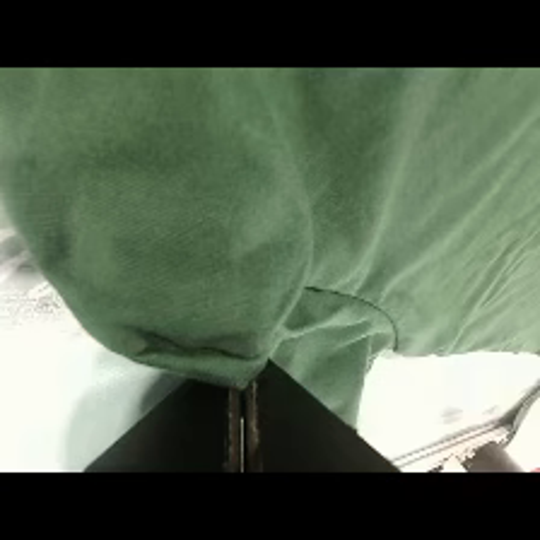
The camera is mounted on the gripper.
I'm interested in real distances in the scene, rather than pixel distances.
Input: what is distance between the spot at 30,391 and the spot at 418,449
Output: Estimated: 425 millimeters.
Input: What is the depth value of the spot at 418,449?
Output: Approximately 515 millimeters.
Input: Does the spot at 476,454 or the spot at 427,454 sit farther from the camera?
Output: It's the spot at 476,454.
